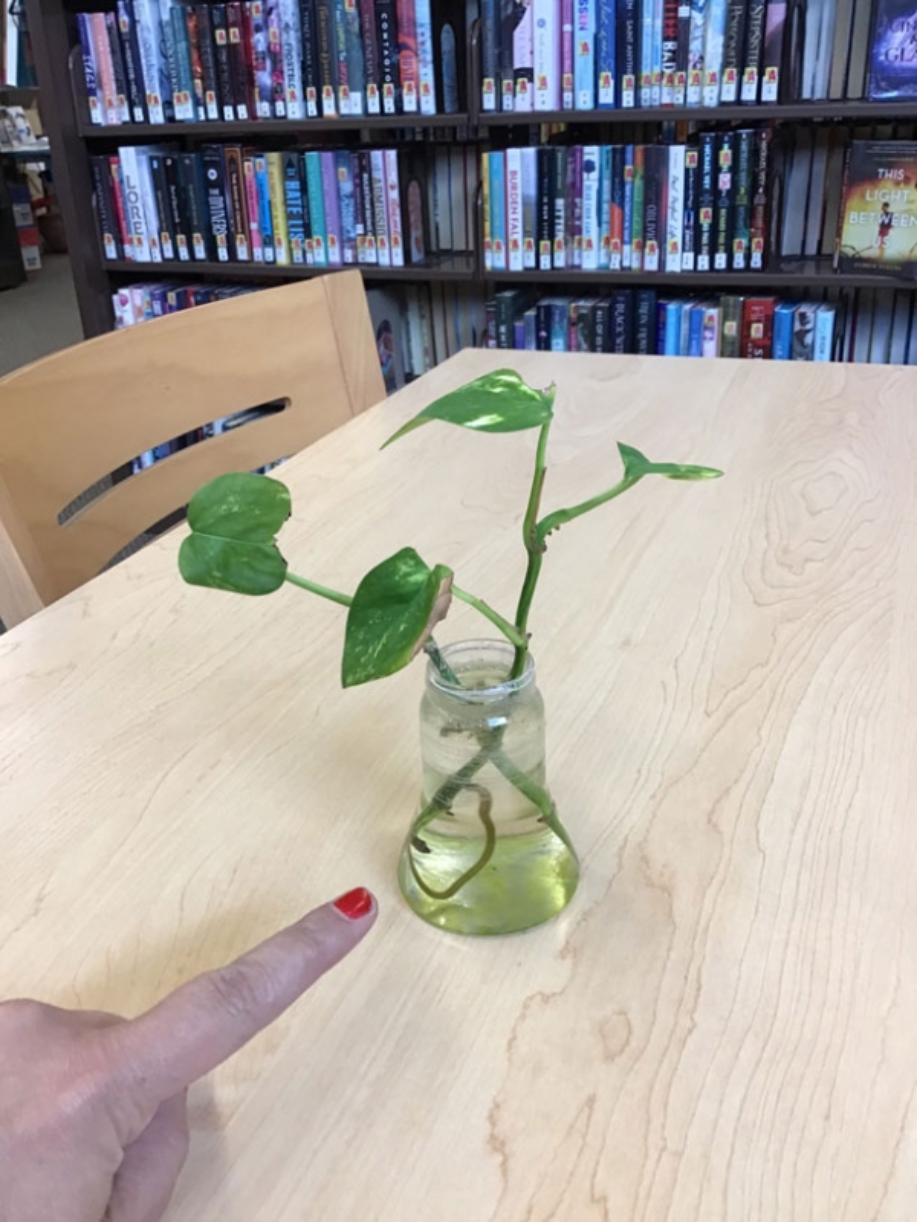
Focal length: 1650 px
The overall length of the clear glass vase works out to 11.2 cm.
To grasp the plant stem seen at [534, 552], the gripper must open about 0.6 cm.
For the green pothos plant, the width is 19.0 cm.
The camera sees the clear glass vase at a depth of 63.1 cm.
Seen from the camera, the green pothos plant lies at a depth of 56.1 cm.
